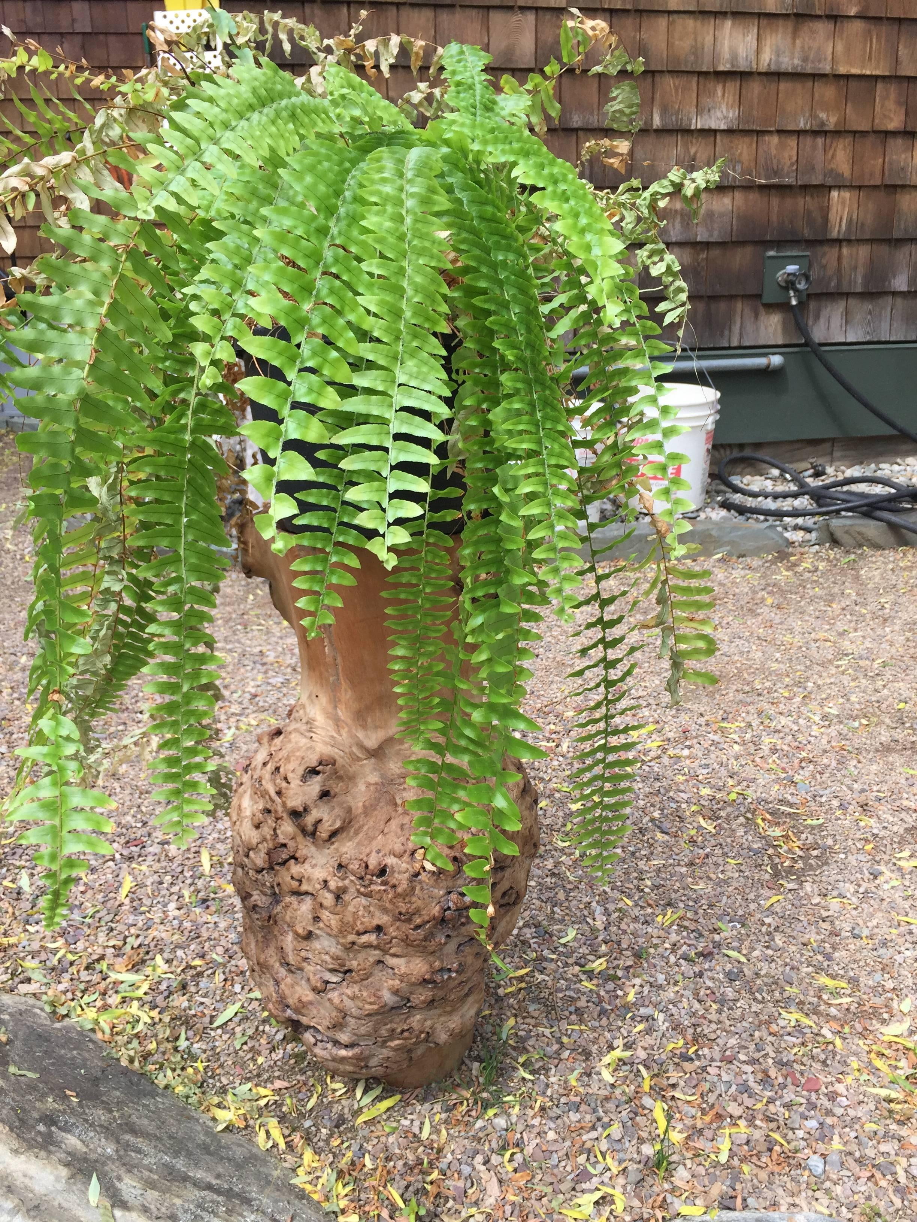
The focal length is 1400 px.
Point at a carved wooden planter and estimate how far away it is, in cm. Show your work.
Pixel: (358, 863)
Edges: (295, 555), (398, 1083)
Size in pixels = sqrt((398 - 295)^2 + (1083 - 555)^2) = 538 px
Actual size: about 78.3 cm
Distance = focal length * actual size / size in pixels = 1400 * 78.3 / 538 = 203.8 cm
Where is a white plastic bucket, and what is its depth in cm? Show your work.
Pixel: (695, 435)
Edges: (686, 383), (693, 508)
Size in pixels = sqrt((693 - 686)^2 + (508 - 383)^2) = 125 px
Actual size: about 32.8 cm
Distance = focal length * actual size / size in pixels = 1400 * 32.8 / 125 = 367.4 cm
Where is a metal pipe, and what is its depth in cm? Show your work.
Pixel: (708, 364)
Edges: (574, 374), (784, 362)
Size in pixels = sqrt((784 - 574)^2 + (374 - 362)^2) = 210 px
Actual size: about 58.5 cm
Distance = focal length * actual size / size in pixels = 1400 * 58.5 / 210 = 390.0 cm
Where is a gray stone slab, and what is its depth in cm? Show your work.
Pixel: (702, 535)
Edges: (580, 552), (785, 538)
Size in pixels = sqrt((785 - 580)^2 + (552 - 538)^2) = 205 px
Actual size: about 54.9 cm
Distance = focal length * actual size / size in pixels = 1400 * 54.9 / 205 = 374.9 cm
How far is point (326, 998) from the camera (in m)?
2.06
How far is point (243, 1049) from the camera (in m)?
2.19
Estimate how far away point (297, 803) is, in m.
2.03
